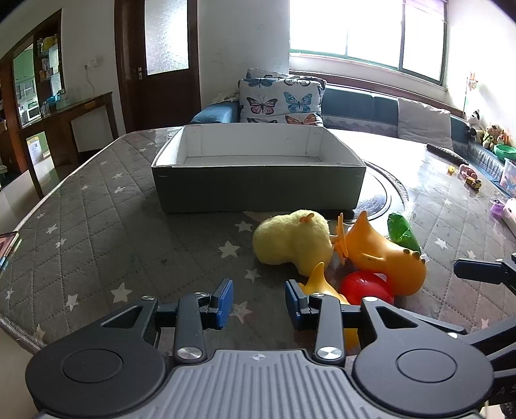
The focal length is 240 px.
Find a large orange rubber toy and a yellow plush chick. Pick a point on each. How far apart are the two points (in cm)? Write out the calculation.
Large orange rubber toy: at (384, 255), depth ~ 19.4 cm
Yellow plush chick: at (293, 242), depth ~ 22.0 cm
Gap in the image plane ~ 8.1 cm
Depth gap = 22.0 - 19.4 = 2.6 cm
Total distance = sqrt(gap in the image plane**2 + depth gap**2) = sqrt(8.1**2 + 2.6**2) = 8.5 cm
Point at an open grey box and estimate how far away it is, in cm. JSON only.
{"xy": [258, 190], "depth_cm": 29.4}
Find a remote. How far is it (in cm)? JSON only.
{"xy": [447, 153], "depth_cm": 56.2}
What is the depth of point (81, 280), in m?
0.214
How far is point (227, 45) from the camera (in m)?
1.591
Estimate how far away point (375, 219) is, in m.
0.313
